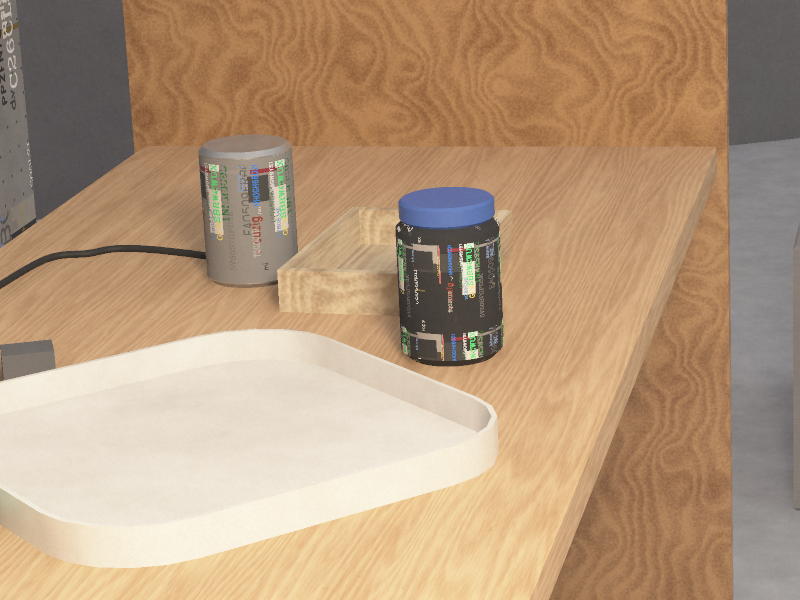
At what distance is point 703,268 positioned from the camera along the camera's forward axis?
2364mm

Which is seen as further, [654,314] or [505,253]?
[505,253]

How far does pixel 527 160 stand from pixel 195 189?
0.32 metres

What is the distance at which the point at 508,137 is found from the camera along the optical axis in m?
2.37

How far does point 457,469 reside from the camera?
1.47 m

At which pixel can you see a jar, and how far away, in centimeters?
(449, 276), 167.3 centimeters

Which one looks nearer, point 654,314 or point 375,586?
point 375,586

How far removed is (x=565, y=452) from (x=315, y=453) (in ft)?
0.52

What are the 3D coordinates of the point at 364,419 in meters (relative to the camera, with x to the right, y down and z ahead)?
(-0.023, 0.078, 1.586)

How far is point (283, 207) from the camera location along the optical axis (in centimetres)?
191.2

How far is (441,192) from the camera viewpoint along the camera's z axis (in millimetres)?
1710

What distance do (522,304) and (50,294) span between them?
38.3 cm

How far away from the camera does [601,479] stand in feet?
8.03

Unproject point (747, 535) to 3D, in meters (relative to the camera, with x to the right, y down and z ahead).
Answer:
(0.470, 0.319, 3.277)

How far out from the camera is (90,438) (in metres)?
1.58

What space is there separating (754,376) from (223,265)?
84.51 inches

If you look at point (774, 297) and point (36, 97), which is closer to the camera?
point (774, 297)

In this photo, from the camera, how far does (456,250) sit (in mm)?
1668
